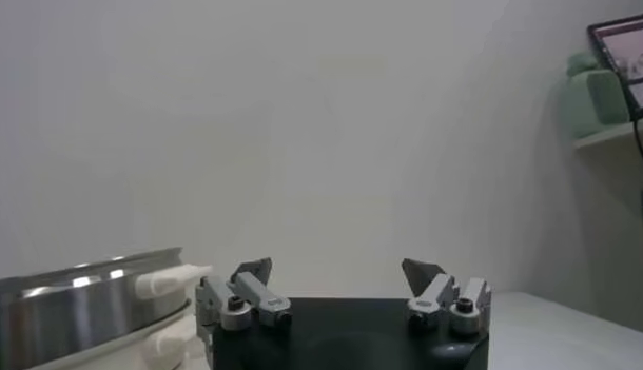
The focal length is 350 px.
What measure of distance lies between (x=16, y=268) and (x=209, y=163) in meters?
0.415

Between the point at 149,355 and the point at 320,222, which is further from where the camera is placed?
the point at 320,222

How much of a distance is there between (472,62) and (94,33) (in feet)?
2.691

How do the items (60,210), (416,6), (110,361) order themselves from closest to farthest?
(110,361), (60,210), (416,6)

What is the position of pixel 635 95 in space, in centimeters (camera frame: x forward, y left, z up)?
(74.7, -67.5, 19.3)

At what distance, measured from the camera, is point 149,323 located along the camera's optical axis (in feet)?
1.105

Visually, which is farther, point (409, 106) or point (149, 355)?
point (409, 106)

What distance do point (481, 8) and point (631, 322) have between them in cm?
76.5

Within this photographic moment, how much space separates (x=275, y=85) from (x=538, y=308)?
2.105 ft

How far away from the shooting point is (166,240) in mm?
700

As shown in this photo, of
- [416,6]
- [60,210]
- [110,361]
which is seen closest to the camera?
[110,361]

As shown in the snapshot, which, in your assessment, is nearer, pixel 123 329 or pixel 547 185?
pixel 123 329

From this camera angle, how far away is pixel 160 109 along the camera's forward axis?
28.54 inches

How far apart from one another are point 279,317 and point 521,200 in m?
0.764

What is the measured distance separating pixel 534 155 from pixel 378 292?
0.459 m

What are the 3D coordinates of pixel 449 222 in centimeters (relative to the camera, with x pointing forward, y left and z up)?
(73.3, -26.9, -8.0)

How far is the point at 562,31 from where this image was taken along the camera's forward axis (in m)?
0.801

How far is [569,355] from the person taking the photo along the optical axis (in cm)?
40.5

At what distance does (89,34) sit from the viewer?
0.734 metres

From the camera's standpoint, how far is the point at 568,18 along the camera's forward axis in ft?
2.643

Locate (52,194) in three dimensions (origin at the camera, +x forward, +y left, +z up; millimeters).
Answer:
(695, 540, -19)

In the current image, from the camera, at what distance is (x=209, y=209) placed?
2.331ft

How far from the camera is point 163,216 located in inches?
27.89
